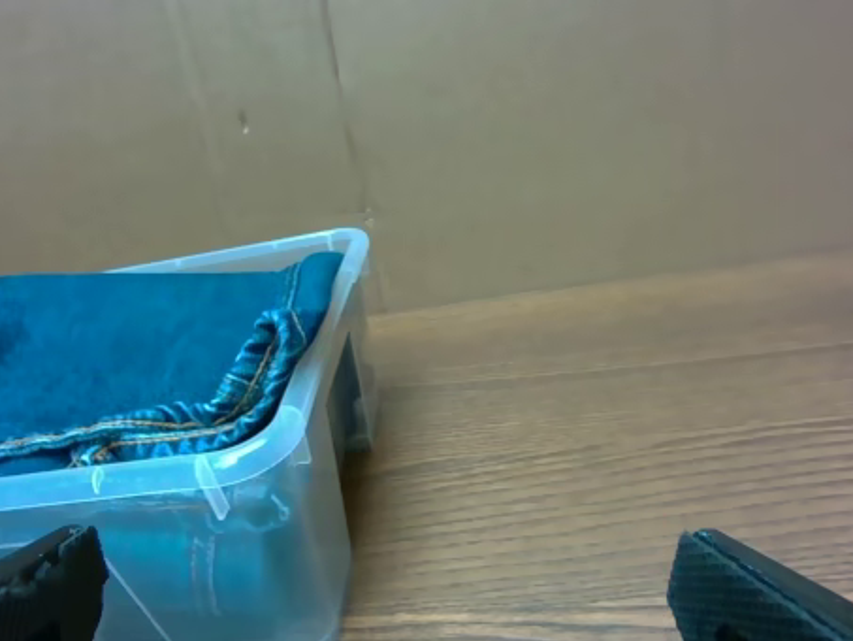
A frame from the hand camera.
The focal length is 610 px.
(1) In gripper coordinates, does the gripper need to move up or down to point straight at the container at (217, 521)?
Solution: The gripper should go down.
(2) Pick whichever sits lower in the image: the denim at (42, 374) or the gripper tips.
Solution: The gripper tips are lower in the image.
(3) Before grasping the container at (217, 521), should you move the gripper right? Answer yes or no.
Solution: No
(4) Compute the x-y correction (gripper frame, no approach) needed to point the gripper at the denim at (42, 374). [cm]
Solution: Go 20.1 centimeters left and 9.5 centimeters down.
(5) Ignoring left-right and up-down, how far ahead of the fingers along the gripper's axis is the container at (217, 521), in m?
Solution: 0.114 meters forward.
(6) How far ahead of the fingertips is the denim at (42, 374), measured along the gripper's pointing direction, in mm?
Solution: 239 millimeters ahead.
